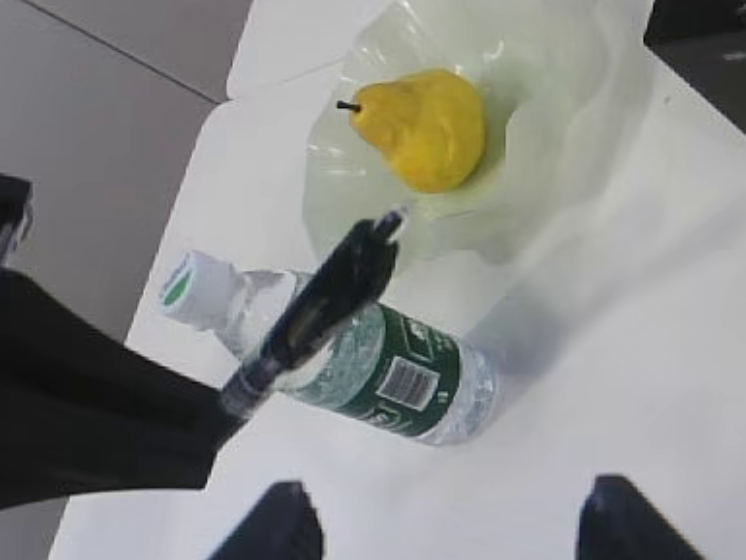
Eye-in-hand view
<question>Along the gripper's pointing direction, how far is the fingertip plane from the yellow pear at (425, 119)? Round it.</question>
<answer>45 cm along the approach axis.</answer>
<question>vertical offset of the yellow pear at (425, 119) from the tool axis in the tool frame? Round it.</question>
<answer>It's 6 cm down.</answer>
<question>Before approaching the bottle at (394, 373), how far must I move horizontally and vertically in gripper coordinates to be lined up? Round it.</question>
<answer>You'd move 2 cm left and 15 cm down.</answer>
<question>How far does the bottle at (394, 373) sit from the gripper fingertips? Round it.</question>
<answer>It's 34 cm.</answer>
